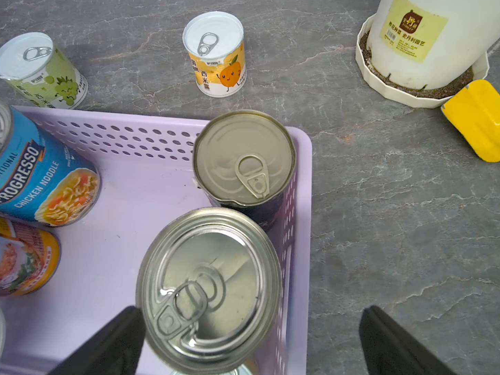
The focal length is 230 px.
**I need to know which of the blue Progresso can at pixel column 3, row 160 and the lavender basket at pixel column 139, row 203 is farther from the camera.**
the lavender basket

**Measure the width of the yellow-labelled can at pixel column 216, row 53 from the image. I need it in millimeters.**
65 mm

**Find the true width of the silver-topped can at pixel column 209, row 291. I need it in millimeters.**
86 mm

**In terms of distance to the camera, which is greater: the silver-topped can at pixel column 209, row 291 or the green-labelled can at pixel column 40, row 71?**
the green-labelled can

